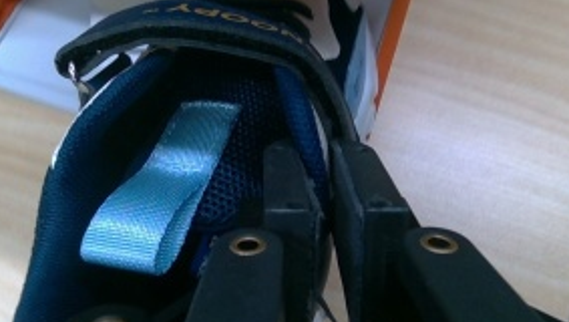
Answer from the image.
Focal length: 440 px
1. Is the spot at <553, 268> further back in the scene than the spot at <41, 151>? Write 1 for yes and 0 for no.
0
2. How far does the camera sit from the spot at <21, 250>, in mm? A rough figure will do.
I'd estimate 231mm.
3. camera to the spot at <25, 222> distance pls
Give it in mm. A rough figure will do.
Close to 236mm.
4. What's the z-distance of the spot at <493, 89> from the camera, in mm? A rough figure will do.
Roughly 245mm.
